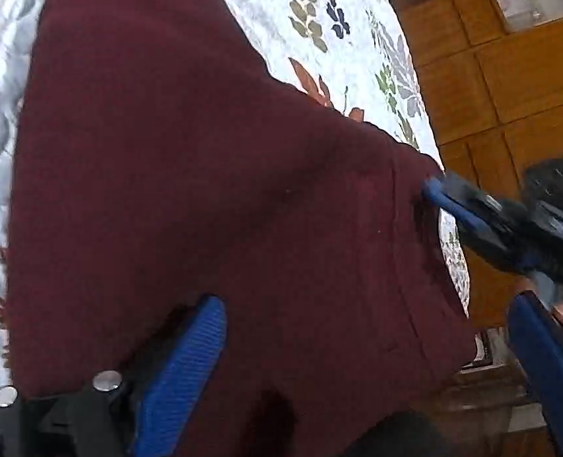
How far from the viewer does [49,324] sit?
9.9 centimetres

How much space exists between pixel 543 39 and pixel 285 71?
1.604 m

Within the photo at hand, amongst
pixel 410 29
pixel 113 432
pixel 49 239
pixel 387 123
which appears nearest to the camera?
pixel 113 432

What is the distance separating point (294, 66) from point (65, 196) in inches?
9.31

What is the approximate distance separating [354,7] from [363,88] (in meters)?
0.146

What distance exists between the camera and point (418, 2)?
5.559 feet

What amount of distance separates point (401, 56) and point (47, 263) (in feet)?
2.037

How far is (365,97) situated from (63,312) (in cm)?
37.2

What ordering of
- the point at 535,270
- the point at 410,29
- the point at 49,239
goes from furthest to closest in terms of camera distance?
the point at 410,29
the point at 535,270
the point at 49,239

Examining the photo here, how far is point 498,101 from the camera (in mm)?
1420

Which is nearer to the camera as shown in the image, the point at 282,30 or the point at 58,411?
the point at 58,411

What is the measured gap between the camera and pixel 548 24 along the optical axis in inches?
49.55

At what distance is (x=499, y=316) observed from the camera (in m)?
1.476

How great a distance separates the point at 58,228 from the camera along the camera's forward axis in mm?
109

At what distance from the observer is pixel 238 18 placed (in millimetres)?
254

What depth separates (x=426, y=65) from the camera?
160.6 cm

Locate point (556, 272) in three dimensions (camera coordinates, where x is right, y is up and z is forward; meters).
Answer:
(0.203, -0.039, 0.250)

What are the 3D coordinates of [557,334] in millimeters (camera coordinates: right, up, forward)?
(65, -28, 78)

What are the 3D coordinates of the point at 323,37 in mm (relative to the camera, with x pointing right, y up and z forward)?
(35, 185, 358)

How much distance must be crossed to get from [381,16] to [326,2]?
0.736 feet

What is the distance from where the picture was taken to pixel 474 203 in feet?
0.948
